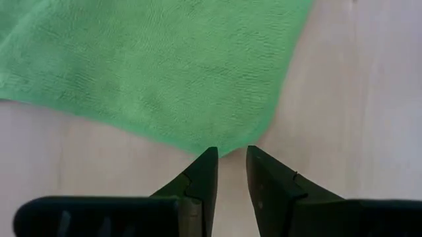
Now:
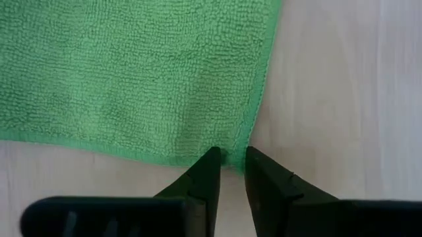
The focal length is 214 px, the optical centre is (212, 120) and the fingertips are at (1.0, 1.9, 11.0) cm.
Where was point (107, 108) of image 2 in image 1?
[147, 99]
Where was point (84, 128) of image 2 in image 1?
[126, 112]
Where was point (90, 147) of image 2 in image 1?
[129, 127]
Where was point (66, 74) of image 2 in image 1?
[119, 68]
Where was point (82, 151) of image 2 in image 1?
[122, 131]
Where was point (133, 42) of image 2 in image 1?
[175, 50]
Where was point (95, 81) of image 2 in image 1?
[141, 76]
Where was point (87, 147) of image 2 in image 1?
[127, 128]
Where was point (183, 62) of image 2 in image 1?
[216, 75]
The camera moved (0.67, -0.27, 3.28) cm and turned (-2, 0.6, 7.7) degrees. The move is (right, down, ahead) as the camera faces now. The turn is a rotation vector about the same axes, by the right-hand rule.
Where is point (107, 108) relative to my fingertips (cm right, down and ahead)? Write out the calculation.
Match in image 1: (147, 99)
Lens distortion: small
With the camera's turn undone = (147, 99) rotated by (2, -0.6, -7.7) degrees = (142, 100)
Parallax in x = 142 - 107 = 35 px
Pixels from centre = 142 - 212 = -70 px
Depth = (focal length · move right - pixels from centre · move ahead) / parallax = (214 · 0.67 - (-70) · 3.28) / 35 = (143.38 - (-229.6)) / 35 = 372.98 / 35 = 10.7 cm
Right of the camera = (x - centre x) · depth / focal length = (107 - 212) · 10.7 / 214 = -5.2 cm
Down from the camera = (y - centre y) · depth / focal length = (108 - 120) · 10.7 / 214 = -0.6 cm
From the fingertips = (right, down, depth) - fingertips = (-5.2, -0.6, 10.7) - (1.0, 1.9, 11.0) = (-6.2, -2.5, -0.3) cm
Between the fingers? no
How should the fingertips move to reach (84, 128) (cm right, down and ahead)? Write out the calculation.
Match in image 1: (126, 112)
Lens distortion: small
With the camera's turn undone = (126, 112) rotated by (2, -0.6, -7.7) degrees = (123, 116)
Parallax in x = 123 - 84 = 39 px
Pixels from centre = 123 - 212 = -89 px
Depth = (focal length · move right - pixels from centre · move ahead) / parallax = (214 · 0.67 - (-89) · 3.28) / 39 = (143.38 - (-291.92)) / 39 = 435.3 / 39 = 11.2 cm
Right of the camera = (x - centre x) · depth / focal length = (84 - 212) · 11.2 / 214 = -6.7 cm
Down from the camera = (y - centre y) · depth / focal length = (128 - 120) · 11.2 / 214 = 0.4 cm
From the fingertips = (right, down, depth) - fingertips = (-6.7, 0.4, 11.2) - (1.0, 1.9, 11.0) = (-7.7, -1.5, 0.2) cm
Between the fingers? no
